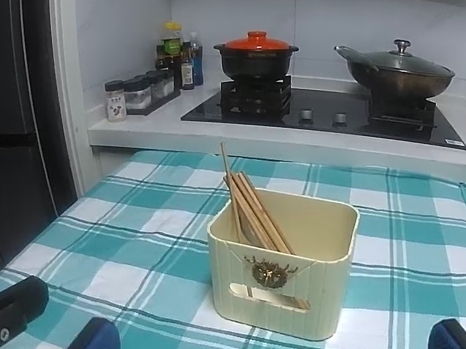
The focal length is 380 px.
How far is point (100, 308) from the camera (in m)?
0.457
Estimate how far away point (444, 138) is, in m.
0.890
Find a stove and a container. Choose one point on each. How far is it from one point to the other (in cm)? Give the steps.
Stove: pixel (277, 104), depth ~ 104.1 cm
Container: pixel (290, 294), depth ~ 40.1 cm
Gap in the image plane ~ 38.9 cm
Depth gap = 104.1 - 40.1 = 64.0 cm
Total distance = sqrt(gap in the image plane**2 + depth gap**2) = sqrt(38.9**2 + 64.0**2) = 74.9 cm
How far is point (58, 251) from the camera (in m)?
0.554
